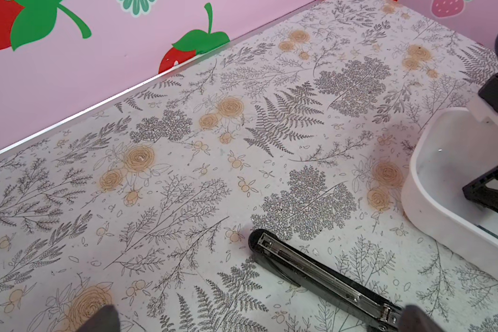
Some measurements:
If this photo were rotated a quarter turn clockwise, which part would the black stapler near x=336, y=289 end up in, top or bottom?
Answer: bottom
Suppose the arm on whichever side of the frame is closer handles the black stapler near x=336, y=289. Is that the right-side arm?
Answer: yes
